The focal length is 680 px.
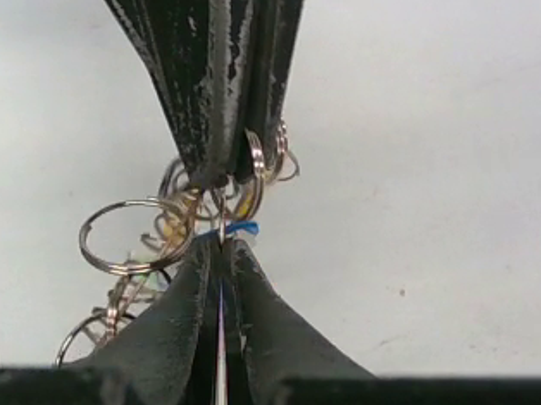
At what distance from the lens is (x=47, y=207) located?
0.385 meters

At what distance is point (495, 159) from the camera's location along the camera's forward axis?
1.660 feet

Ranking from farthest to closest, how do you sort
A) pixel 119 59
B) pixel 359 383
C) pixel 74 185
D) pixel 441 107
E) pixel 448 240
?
pixel 441 107
pixel 448 240
pixel 119 59
pixel 74 185
pixel 359 383

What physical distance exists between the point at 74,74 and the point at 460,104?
0.284 m

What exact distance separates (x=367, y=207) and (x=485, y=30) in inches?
8.05

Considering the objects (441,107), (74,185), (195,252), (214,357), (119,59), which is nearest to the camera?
(214,357)

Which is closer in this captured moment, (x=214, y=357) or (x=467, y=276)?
(x=214, y=357)

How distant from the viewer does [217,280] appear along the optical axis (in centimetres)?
11.6

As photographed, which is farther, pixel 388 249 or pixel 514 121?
pixel 514 121

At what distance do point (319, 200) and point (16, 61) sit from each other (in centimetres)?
21.3

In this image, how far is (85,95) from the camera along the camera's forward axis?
1.368ft

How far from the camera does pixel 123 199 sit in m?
0.402

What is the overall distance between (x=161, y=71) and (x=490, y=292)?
1.244 ft

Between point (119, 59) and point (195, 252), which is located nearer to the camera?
point (195, 252)

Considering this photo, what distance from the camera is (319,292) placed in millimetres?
422

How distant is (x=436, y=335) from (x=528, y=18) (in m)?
0.297

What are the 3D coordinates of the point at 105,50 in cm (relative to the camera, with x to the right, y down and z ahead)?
(-10.8, -9.9, 43.3)

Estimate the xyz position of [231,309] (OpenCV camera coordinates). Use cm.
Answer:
(-0.6, 1.6, 10.2)

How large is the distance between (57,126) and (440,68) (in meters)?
0.290

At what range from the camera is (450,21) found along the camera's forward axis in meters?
0.543

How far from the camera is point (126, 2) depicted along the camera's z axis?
13.8 centimetres

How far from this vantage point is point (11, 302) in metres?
0.360

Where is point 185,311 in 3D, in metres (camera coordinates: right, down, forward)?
(-0.013, 0.016, 0.101)
